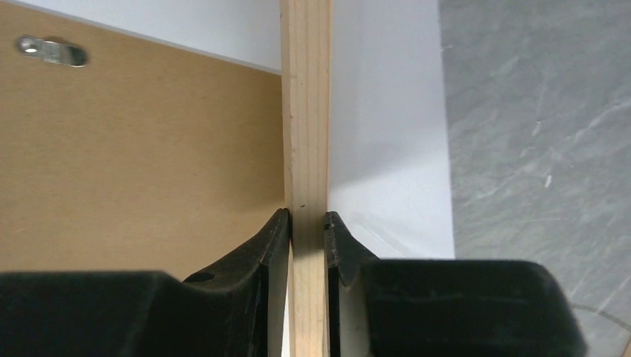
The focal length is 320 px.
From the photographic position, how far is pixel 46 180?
139 mm

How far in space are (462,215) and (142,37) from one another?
19.1 centimetres

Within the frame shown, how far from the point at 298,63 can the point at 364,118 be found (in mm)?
51

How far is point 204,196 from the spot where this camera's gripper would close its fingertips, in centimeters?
5.3

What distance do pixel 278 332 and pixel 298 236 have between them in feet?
0.167

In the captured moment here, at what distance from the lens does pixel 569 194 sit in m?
0.213

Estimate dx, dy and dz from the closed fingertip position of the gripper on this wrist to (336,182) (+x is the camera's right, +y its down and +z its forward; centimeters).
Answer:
(1.4, -1.6, 2.2)

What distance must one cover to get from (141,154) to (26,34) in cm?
5.8

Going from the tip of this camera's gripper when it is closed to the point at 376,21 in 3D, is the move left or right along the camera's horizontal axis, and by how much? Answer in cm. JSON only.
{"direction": "right", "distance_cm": 3.1}

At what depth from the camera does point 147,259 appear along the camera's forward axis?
0.162m

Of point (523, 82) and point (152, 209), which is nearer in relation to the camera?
point (152, 209)

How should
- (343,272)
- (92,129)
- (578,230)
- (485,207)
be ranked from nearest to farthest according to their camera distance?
1. (343,272)
2. (92,129)
3. (485,207)
4. (578,230)

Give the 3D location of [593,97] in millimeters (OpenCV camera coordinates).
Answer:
(161, -47, 188)

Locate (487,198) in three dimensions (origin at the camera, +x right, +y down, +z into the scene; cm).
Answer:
(10.2, 1.3, 19.8)

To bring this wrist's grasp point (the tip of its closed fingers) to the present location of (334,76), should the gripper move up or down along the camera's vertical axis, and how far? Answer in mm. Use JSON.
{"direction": "up", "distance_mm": 66}

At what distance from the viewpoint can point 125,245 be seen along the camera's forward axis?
15.7 centimetres

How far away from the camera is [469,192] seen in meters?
0.194

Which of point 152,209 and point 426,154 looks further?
point 426,154

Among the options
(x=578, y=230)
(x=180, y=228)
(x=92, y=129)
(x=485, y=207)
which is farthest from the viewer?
(x=578, y=230)

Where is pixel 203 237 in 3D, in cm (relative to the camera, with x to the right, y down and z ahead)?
(-6.0, 3.1, 16.5)

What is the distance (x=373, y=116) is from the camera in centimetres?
16.2

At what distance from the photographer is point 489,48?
16.3 centimetres

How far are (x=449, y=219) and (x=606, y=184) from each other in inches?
4.68

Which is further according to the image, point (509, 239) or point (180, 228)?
point (509, 239)

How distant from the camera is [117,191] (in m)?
0.147

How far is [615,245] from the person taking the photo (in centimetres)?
24.3

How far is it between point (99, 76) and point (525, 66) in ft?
0.672
